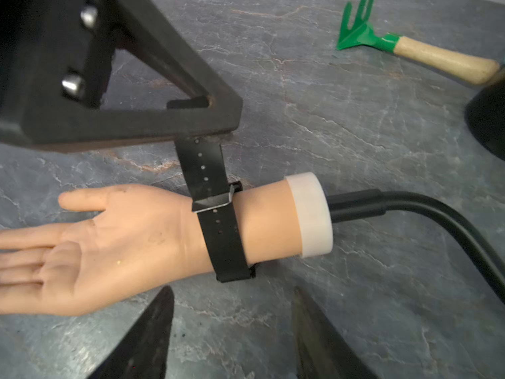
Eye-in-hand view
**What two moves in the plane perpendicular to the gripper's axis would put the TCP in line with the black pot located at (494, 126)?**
0.223m right, 0.037m up.

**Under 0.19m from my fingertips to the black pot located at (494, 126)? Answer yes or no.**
No.

